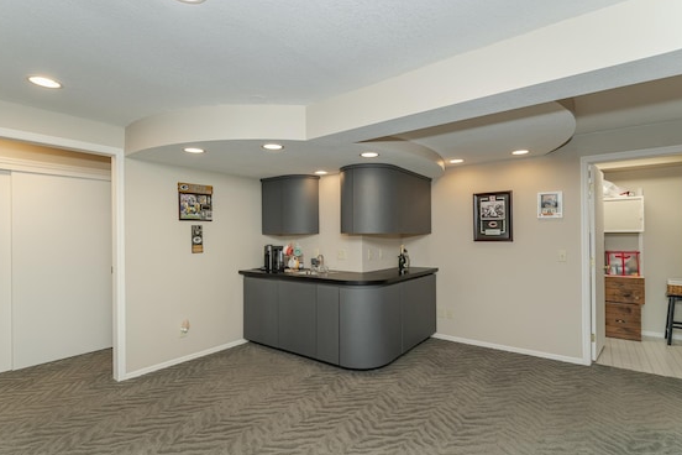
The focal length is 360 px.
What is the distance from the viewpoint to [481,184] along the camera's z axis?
4.33 metres

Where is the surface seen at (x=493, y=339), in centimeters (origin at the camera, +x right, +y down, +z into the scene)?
(179, 131, 422)

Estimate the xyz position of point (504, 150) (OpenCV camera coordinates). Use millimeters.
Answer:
(1648, -777, 3646)

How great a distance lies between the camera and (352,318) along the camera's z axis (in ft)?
11.6

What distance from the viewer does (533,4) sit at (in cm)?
158

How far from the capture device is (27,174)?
3.72 metres

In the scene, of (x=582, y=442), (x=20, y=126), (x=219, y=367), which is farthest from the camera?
(x=219, y=367)

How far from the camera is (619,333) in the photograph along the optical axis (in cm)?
473

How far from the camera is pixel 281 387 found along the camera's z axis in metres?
3.18

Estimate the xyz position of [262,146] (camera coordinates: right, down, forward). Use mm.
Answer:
(-662, -680, 3032)

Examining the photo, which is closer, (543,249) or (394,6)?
(394,6)

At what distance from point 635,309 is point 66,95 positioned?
6.45m

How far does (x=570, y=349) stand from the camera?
12.3ft

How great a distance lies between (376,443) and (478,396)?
1119 mm

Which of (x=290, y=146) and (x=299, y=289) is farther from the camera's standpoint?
(x=299, y=289)

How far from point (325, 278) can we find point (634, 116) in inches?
124

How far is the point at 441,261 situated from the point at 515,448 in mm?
2548

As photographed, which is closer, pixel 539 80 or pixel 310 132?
pixel 539 80

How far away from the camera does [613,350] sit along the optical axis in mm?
4207

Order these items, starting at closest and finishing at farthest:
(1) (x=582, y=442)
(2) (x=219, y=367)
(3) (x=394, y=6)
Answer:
(3) (x=394, y=6)
(1) (x=582, y=442)
(2) (x=219, y=367)

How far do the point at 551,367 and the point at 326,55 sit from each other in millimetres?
3580

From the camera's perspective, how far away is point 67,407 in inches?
111

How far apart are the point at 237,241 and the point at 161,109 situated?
196 centimetres
